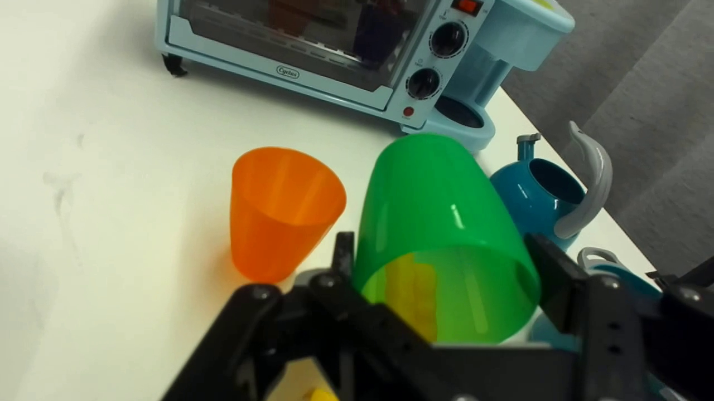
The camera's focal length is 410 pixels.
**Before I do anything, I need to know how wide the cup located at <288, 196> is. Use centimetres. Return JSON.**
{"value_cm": 6.8}

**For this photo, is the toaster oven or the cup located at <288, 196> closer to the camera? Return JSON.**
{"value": "cup"}

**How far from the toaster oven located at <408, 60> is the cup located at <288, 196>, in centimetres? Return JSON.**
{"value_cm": 23.7}

